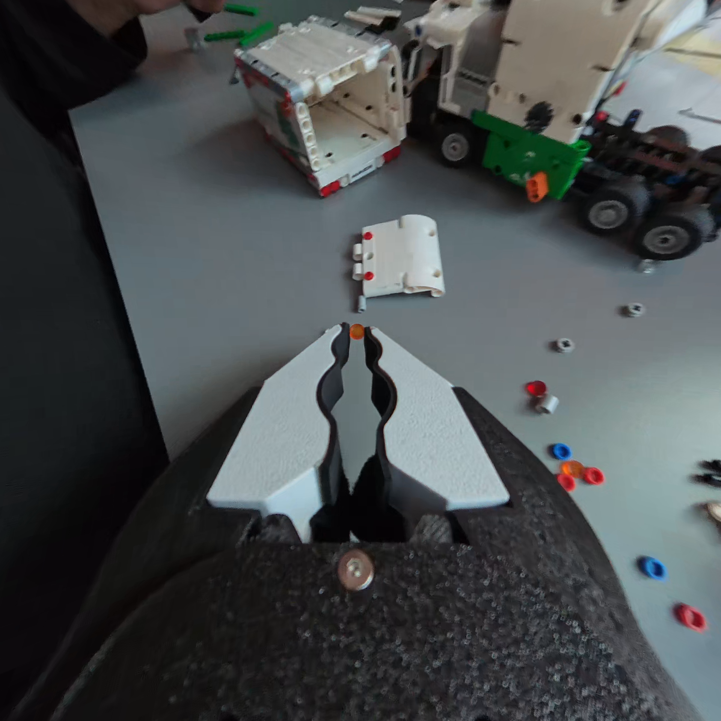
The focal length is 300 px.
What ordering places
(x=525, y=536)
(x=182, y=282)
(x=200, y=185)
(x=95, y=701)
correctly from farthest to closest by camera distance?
(x=200, y=185) → (x=182, y=282) → (x=525, y=536) → (x=95, y=701)

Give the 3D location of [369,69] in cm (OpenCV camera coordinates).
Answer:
(0.6, -17.6, 18.3)

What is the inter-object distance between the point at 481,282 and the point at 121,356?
23.5 centimetres

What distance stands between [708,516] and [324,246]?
9.64 inches

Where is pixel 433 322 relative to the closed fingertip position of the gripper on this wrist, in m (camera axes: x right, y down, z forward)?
(0.045, -0.008, 0.030)

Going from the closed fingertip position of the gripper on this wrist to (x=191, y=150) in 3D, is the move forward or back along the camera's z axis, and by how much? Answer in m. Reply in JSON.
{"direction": "forward", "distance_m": 0.115}

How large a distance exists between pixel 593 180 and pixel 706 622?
227mm

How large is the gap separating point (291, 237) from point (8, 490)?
20.3 centimetres

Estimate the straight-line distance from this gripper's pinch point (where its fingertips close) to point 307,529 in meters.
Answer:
0.100

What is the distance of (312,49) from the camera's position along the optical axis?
0.198 m

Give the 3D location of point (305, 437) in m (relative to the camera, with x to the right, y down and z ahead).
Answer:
(-0.014, 0.020, 0.078)

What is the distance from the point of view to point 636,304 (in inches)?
6.67

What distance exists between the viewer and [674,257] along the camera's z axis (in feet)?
0.566

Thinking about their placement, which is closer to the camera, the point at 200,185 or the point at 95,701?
the point at 95,701

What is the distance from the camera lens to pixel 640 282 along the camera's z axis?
17.8 cm

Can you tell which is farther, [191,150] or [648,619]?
[191,150]

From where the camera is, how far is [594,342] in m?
0.168

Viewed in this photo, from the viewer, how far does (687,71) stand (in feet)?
0.758

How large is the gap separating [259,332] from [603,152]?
234mm

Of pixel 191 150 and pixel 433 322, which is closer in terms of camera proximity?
pixel 433 322

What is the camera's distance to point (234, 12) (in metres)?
0.361

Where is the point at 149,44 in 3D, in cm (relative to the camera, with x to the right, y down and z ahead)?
(-24.4, -36.6, 35.1)

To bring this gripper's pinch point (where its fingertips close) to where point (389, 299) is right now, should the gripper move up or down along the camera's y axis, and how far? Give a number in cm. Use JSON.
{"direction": "up", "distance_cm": 2.3}

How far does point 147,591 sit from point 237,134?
13.17 inches

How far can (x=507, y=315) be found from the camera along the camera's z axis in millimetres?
179

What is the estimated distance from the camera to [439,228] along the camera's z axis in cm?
20.9

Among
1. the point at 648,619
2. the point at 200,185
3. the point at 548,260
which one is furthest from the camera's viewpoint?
the point at 200,185
